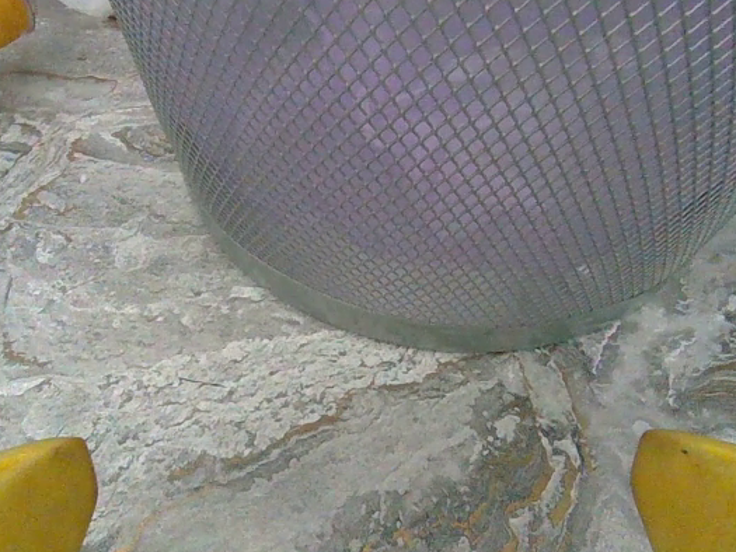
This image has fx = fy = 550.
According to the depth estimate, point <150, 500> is 0.142 metres from the camera.
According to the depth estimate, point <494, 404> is 0.163 metres from the camera.
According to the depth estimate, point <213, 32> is 0.103 metres from the camera.
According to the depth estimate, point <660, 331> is 0.181 metres from the camera.
